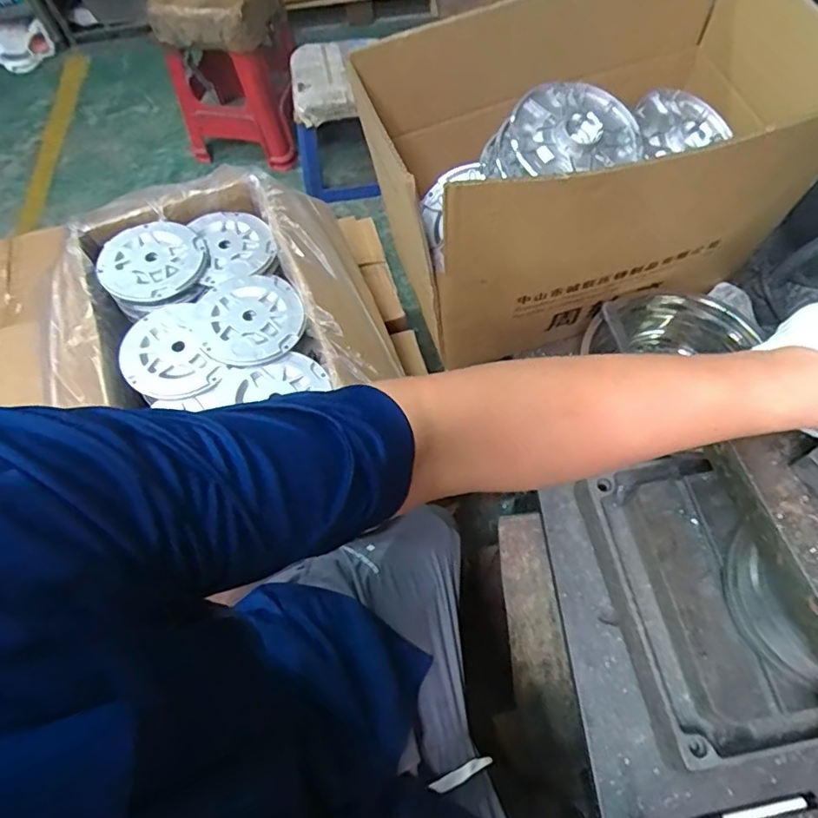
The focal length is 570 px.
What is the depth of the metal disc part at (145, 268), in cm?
77.7
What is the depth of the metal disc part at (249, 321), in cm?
73.8
